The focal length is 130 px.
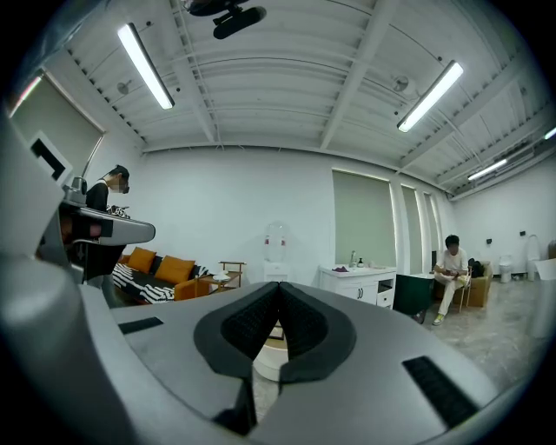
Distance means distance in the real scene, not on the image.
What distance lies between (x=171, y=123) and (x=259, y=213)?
2308 millimetres

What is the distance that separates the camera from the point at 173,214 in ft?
6.067

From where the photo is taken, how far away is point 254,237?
6.002 ft

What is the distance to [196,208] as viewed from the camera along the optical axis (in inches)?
74.47

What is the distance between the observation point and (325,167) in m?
2.145

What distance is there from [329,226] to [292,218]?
582 mm

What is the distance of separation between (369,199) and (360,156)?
788 millimetres

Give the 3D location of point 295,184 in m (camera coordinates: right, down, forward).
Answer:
(0.258, -0.527, 2.040)

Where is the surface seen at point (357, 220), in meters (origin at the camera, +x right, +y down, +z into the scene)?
(1.292, 0.042, 1.993)

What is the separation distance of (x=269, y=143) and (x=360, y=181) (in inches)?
69.78

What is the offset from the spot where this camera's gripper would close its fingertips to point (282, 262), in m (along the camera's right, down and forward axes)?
(0.045, 0.469, 1.397)

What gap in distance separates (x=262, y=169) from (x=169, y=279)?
2130mm

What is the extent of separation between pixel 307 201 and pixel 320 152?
102.4 cm

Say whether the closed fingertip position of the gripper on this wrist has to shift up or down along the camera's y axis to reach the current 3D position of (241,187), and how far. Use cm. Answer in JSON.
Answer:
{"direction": "up", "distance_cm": 53.5}

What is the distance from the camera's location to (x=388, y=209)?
209.1 centimetres

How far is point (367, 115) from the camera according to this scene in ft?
4.477

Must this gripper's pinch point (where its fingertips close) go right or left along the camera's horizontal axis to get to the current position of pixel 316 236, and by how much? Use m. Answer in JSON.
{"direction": "right", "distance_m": 0.548}

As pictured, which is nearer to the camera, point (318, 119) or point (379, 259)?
point (318, 119)

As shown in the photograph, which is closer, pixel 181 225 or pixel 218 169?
pixel 181 225

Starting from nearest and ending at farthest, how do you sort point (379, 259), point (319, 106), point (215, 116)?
point (319, 106), point (215, 116), point (379, 259)

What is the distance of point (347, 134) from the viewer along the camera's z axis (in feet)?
5.903

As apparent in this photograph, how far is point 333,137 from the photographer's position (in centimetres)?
193.4

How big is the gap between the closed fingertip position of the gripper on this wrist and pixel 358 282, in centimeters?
164.4

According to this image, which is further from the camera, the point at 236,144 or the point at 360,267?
the point at 236,144

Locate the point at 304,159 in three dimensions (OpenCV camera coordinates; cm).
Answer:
(43.5, -101.9, 216.2)

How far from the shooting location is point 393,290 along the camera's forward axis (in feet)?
4.154

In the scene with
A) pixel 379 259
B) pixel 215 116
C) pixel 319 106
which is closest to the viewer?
pixel 319 106
